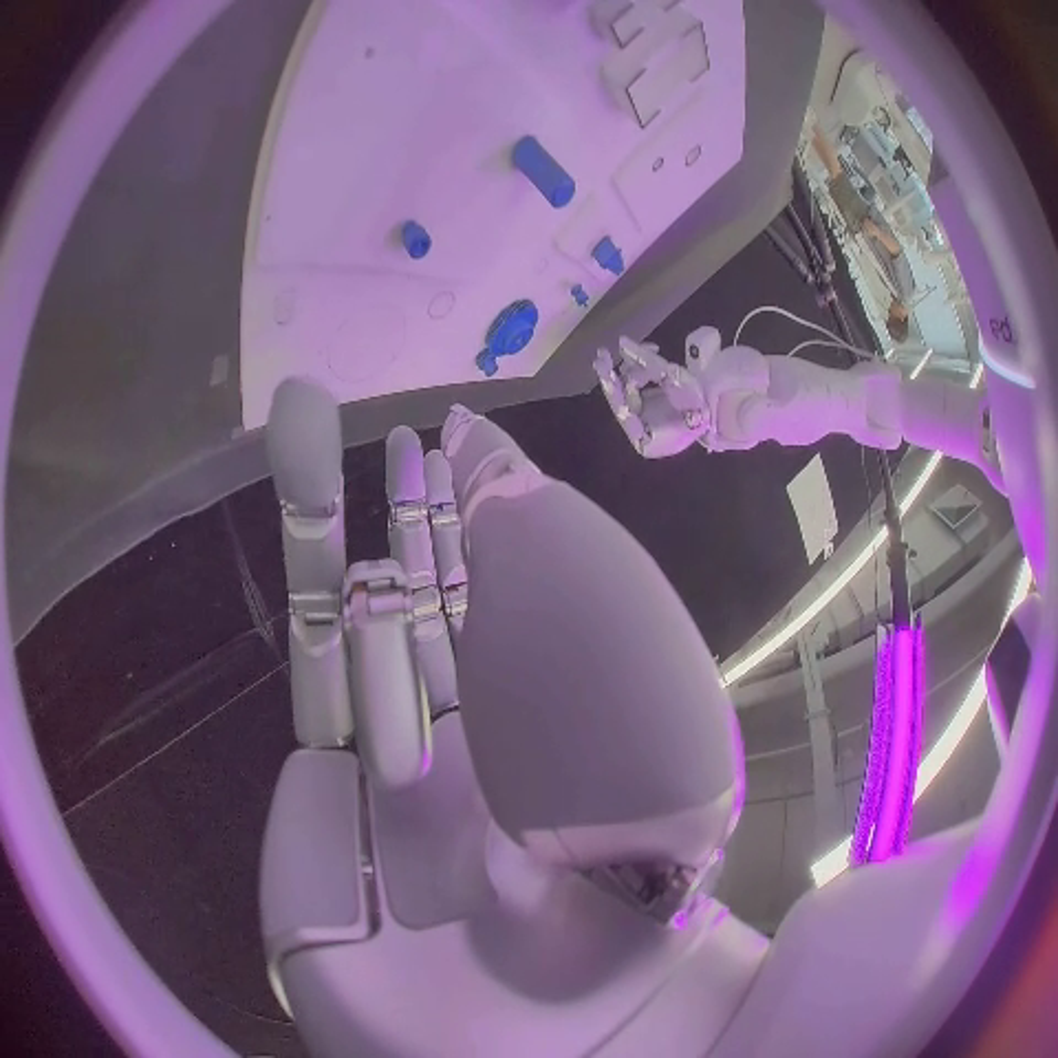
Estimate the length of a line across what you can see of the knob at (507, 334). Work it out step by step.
Physical size ≈ 7.8 cm
Endpoints: (477, 365), (535, 307)
Apparent size = √((535 − 477)² + (365 − 307)²) = 82 px
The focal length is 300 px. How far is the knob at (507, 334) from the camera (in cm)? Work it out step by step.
Depth = focal length × physical size ÷ apparent size = 300 × 7.8 ÷ 82 = 28.5 cm
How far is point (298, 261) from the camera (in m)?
0.104
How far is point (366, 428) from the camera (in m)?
0.281
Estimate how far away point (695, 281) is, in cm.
49.7
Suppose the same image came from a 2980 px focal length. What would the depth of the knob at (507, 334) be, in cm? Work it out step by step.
Depth = focal length × physical size ÷ apparent size = 2980 × 7.8 ÷ 82 = 283.5 cm
